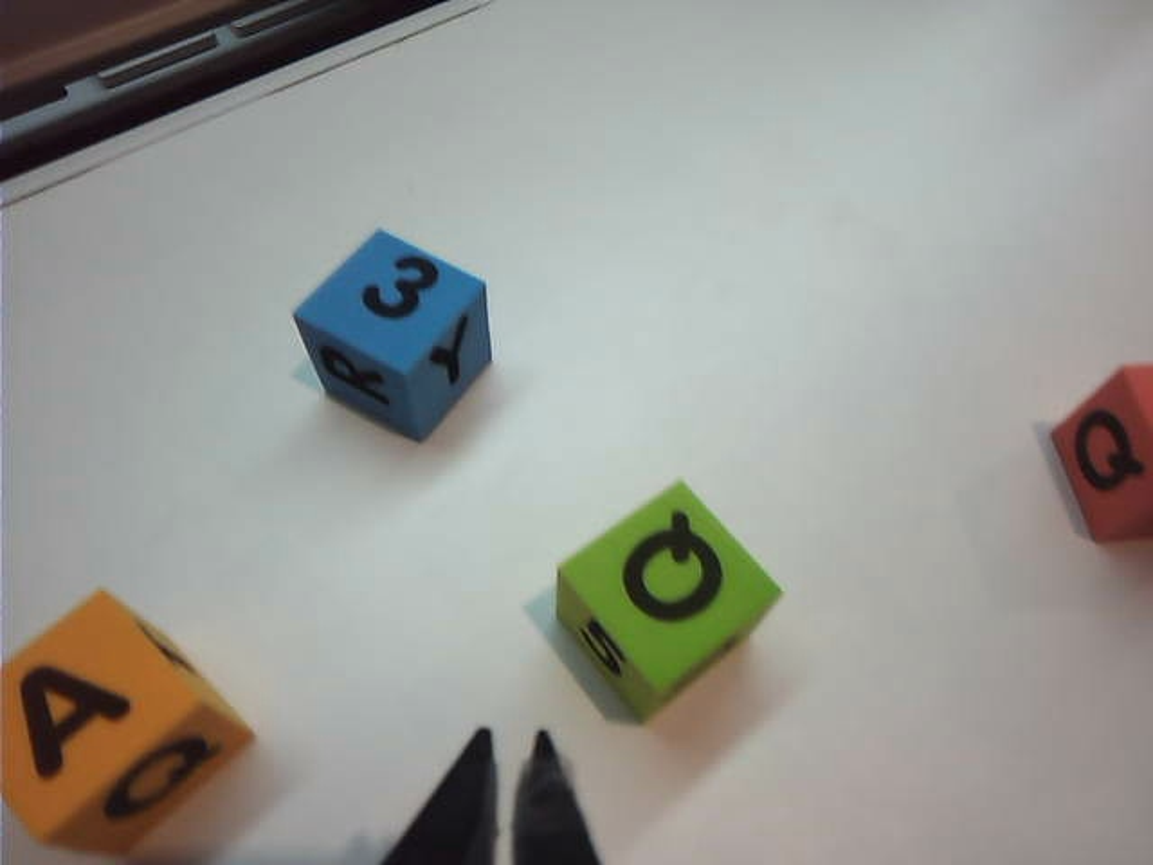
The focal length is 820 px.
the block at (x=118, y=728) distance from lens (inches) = 9
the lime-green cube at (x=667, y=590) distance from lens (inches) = 10
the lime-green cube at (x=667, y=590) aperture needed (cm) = 6
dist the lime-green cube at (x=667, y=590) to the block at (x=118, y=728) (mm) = 158
